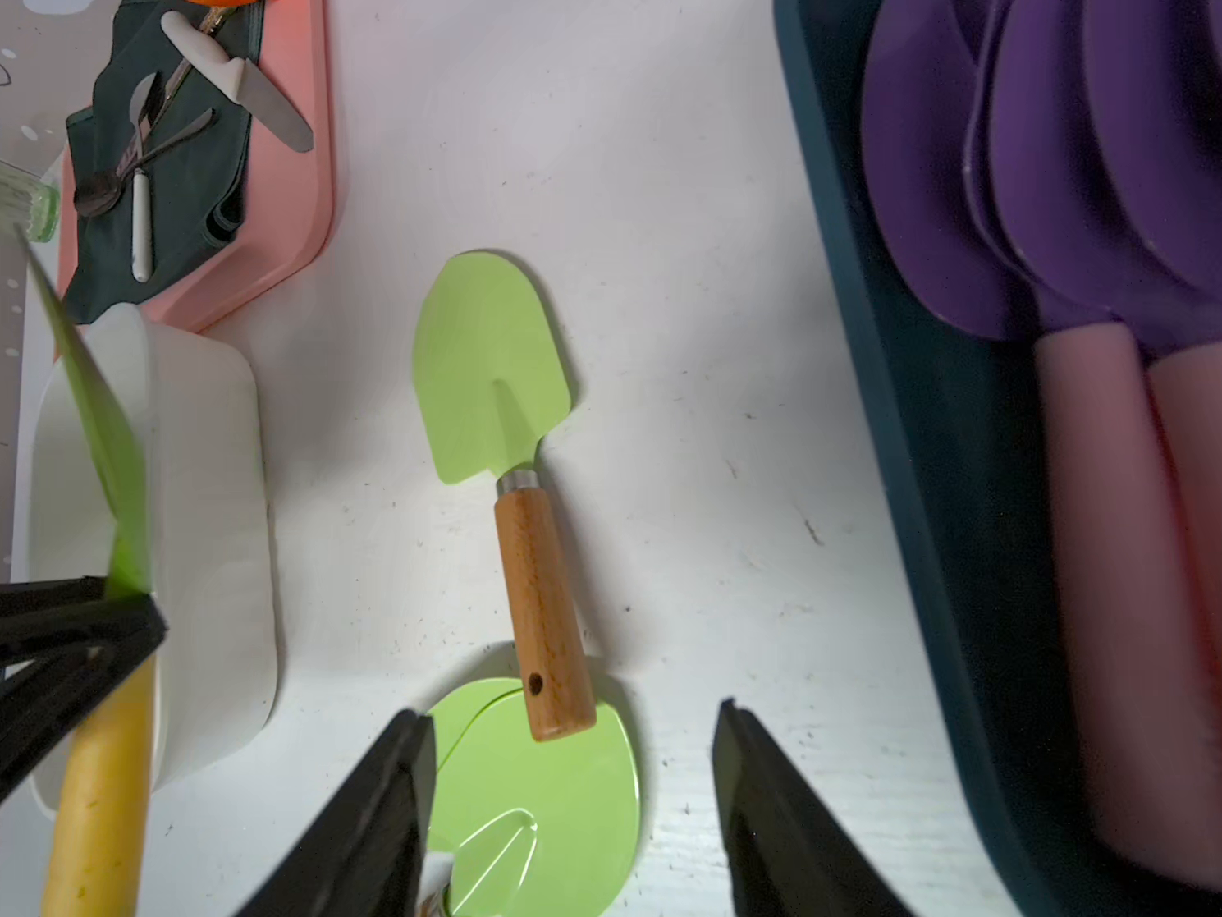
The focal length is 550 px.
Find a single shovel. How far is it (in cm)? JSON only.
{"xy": [501, 378], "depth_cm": 24.0}
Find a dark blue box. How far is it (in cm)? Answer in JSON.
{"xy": [911, 446], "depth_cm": 10.7}
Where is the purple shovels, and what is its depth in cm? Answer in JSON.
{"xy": [1055, 190], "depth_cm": 12.0}
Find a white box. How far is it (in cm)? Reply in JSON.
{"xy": [203, 446], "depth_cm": 28.9}
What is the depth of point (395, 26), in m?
0.31
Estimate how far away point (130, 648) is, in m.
0.16
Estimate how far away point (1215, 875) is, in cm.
9.7
